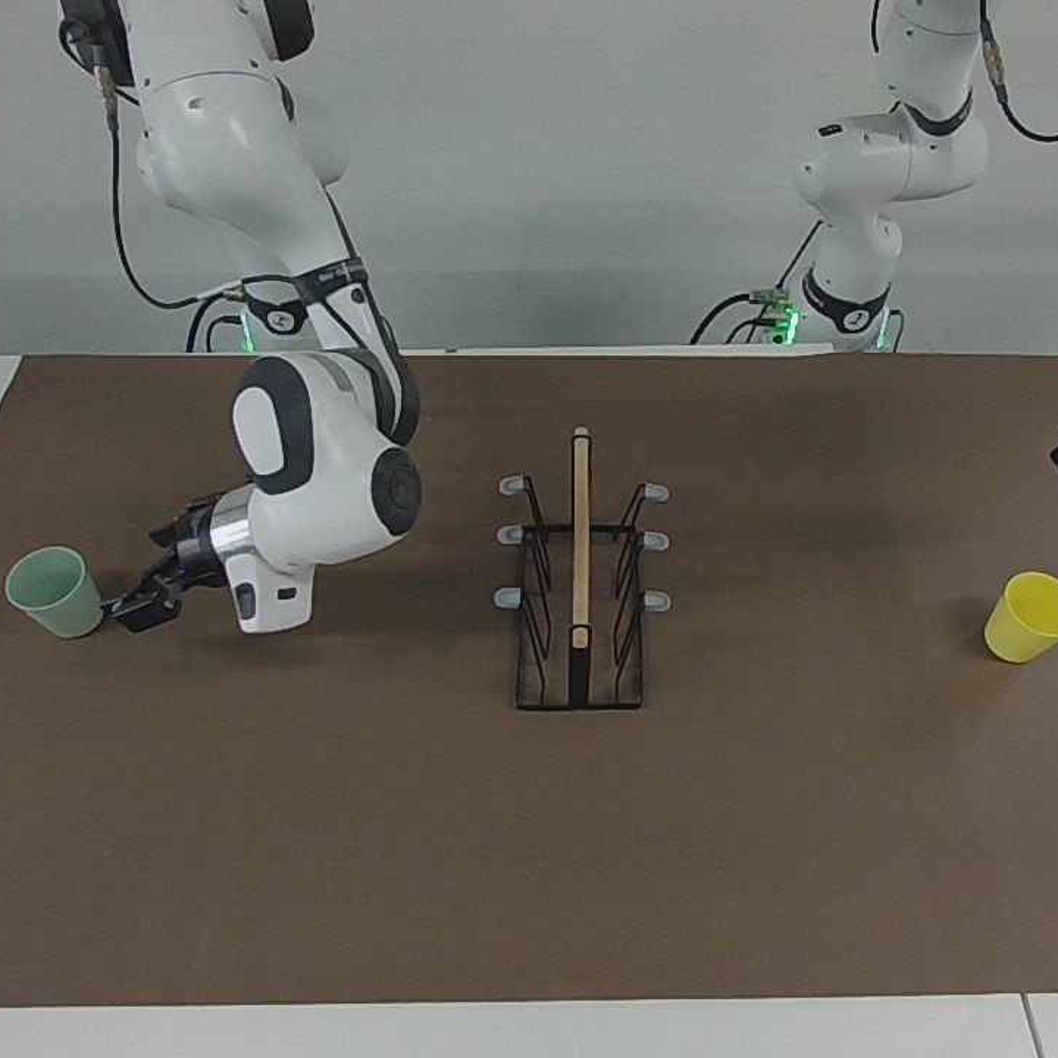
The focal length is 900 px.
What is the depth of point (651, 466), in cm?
113.6
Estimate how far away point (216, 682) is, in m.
0.951
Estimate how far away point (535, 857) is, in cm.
85.5
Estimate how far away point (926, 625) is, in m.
1.004
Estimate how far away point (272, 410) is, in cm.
70.1
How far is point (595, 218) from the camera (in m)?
1.802
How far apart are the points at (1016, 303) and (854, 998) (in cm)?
172.4
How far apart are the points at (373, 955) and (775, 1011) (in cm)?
35.4
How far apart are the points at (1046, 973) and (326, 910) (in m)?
0.647
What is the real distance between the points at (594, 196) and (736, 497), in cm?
90.8
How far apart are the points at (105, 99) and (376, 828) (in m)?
0.700
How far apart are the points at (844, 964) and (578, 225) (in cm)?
143.7
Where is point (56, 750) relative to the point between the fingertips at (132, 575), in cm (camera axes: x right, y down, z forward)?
-8.8, 17.7, 2.2
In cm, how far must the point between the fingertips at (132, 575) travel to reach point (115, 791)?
21.2
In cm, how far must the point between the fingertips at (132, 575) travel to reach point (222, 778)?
21.8
